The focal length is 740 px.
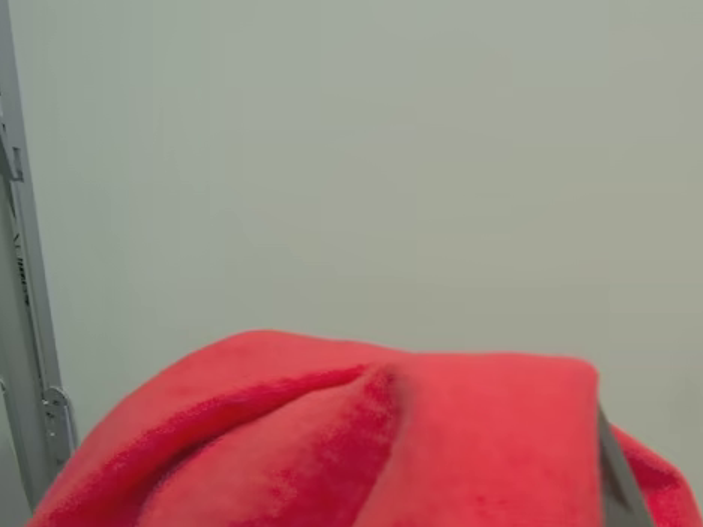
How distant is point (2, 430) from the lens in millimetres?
798

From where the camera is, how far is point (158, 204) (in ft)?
2.53

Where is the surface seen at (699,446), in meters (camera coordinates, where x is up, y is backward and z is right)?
(-0.155, -0.575, 0.293)

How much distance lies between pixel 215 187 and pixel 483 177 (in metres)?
0.26

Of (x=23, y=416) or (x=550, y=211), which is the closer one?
(x=550, y=211)

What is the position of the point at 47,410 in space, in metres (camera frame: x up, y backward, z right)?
(-0.170, -0.907, -0.337)

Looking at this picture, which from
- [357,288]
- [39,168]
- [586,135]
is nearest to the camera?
[586,135]

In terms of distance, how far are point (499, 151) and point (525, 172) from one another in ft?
0.09

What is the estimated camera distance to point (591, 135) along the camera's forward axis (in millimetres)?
563

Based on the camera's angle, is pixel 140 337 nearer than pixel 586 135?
No

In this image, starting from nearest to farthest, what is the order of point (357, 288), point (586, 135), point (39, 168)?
point (586, 135)
point (357, 288)
point (39, 168)

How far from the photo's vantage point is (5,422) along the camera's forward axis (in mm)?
803

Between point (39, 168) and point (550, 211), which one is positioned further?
point (39, 168)

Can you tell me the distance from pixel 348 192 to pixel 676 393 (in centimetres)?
33.4

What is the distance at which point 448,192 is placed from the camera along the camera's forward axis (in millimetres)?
630

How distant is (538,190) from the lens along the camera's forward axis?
1.944ft

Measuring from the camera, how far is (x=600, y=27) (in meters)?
0.54

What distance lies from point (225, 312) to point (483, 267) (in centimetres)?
27.5

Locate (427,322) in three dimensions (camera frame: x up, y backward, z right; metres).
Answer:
(-0.054, -0.668, 0.070)

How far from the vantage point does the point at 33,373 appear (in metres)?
0.89

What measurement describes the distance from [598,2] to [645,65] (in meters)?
0.06

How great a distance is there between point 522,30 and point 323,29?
0.17m

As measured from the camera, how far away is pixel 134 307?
82.3 cm
